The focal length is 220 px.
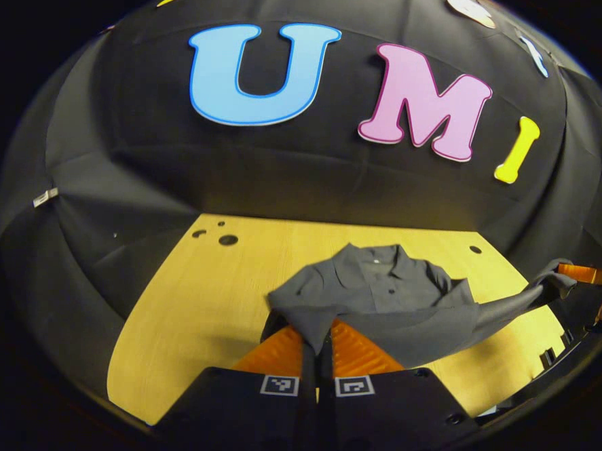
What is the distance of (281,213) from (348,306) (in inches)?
13.94

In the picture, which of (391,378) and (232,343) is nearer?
(391,378)

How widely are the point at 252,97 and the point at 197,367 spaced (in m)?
0.569

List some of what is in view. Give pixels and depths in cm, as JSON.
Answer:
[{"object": "dark grey collared shirt", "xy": [381, 287], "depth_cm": 46.4}, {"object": "wooden table", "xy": [204, 293], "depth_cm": 40.9}]

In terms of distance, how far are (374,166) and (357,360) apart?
50.1 cm

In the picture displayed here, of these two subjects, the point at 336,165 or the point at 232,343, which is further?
the point at 336,165

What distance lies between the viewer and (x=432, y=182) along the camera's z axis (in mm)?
519

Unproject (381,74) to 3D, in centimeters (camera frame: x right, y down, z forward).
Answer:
(16.2, -36.7, 33.2)

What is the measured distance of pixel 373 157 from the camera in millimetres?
477

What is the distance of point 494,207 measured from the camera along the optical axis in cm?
58.4

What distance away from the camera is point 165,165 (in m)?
0.461

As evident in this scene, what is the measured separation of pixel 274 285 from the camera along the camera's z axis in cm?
45.8

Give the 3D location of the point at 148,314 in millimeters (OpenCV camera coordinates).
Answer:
(-315, 202, 325)

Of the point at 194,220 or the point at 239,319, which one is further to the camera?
the point at 194,220

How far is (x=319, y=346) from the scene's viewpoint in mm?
102

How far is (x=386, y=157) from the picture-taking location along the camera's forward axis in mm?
474

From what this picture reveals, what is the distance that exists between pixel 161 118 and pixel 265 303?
0.524 meters

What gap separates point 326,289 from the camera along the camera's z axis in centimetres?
44.8
